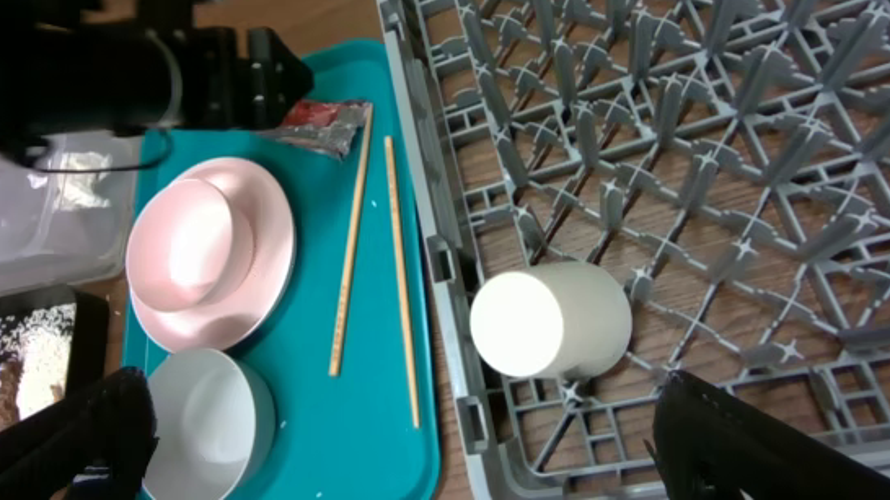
The camera is separated from the white cup at pixel column 553, row 307 by 273 millimetres.
In reality, the white cup at pixel column 553, row 307 is 61 millimetres wide.
The straight-line distance between the grey dish rack at pixel column 595, row 13 and the white cup at pixel column 553, row 307 is 263 millimetres.
From the viewpoint of this photo, the grey dish rack at pixel column 595, row 13 is 420 millimetres away.
